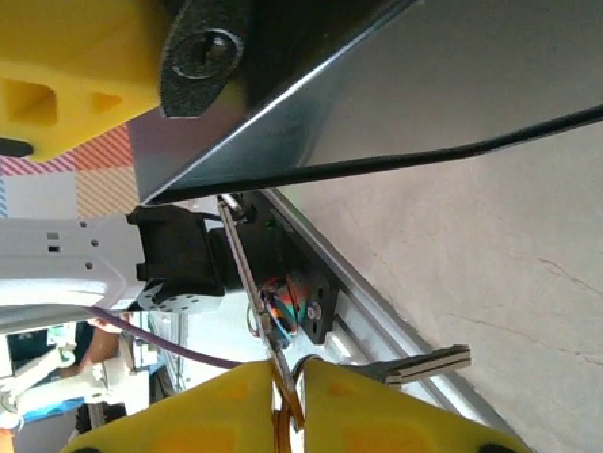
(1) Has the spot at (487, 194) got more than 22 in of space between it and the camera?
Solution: No.
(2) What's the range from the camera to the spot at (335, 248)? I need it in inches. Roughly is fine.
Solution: 17 in.
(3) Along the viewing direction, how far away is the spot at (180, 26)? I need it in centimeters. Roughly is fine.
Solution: 8 cm.
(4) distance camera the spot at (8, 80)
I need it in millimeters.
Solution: 97 mm.
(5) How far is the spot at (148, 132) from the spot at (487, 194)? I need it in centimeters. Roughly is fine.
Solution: 18 cm.
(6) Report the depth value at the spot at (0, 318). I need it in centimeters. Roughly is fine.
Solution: 63 cm.
